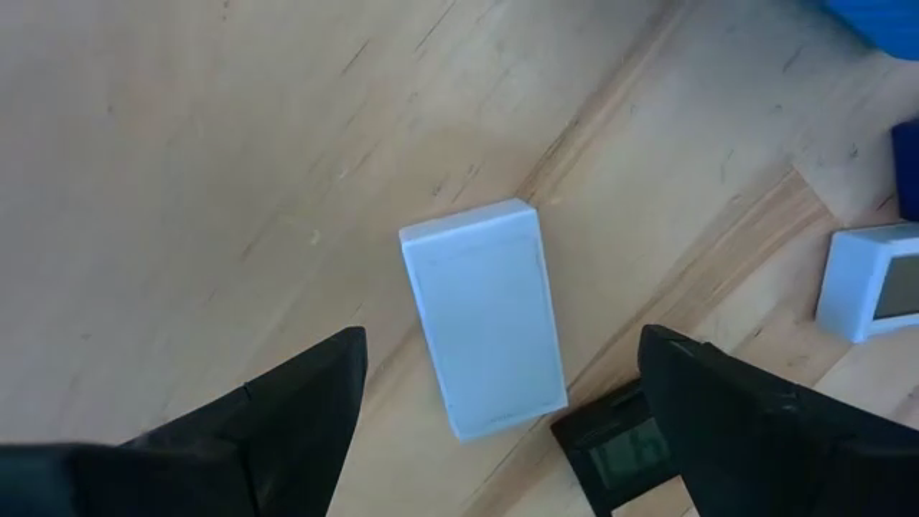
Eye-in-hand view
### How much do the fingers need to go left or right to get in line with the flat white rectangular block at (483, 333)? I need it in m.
0.005m left

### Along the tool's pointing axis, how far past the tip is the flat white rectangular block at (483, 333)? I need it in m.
Around 0.010m

